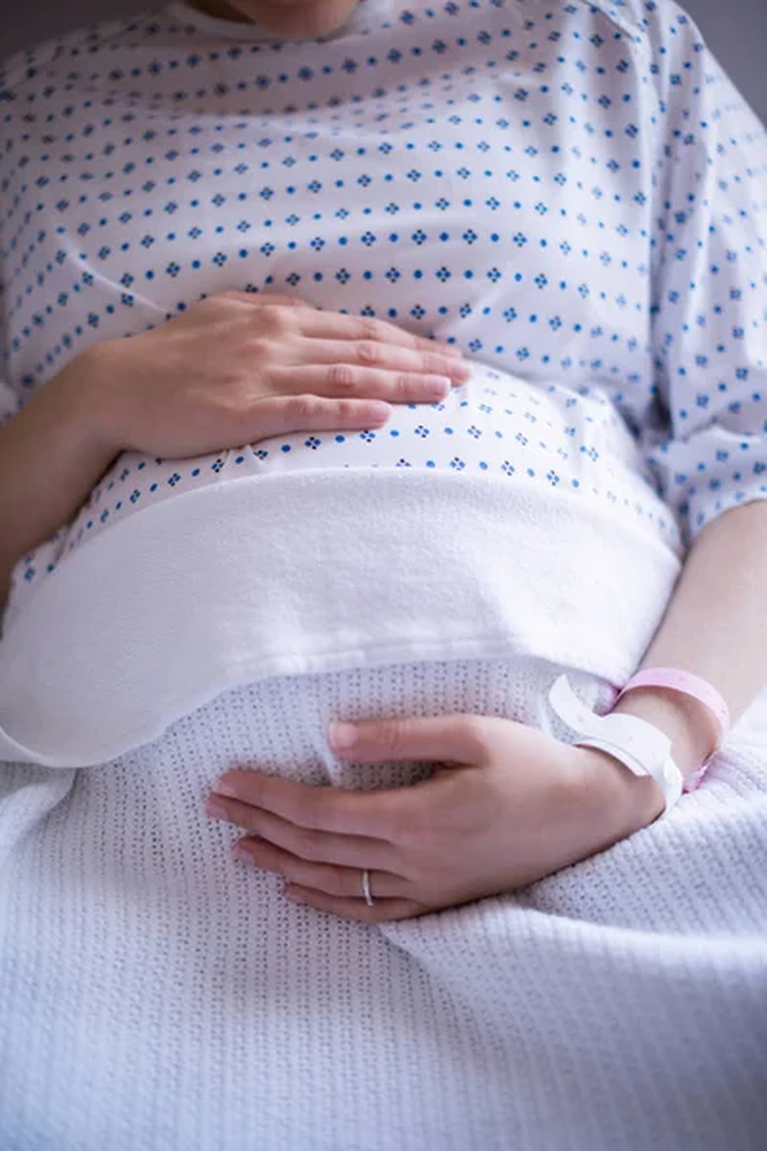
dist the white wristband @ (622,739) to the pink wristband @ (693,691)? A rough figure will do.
about 55 mm
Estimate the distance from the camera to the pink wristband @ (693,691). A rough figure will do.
about 788 mm
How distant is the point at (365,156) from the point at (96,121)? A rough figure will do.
about 168 mm
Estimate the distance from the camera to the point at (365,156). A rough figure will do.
about 865 mm
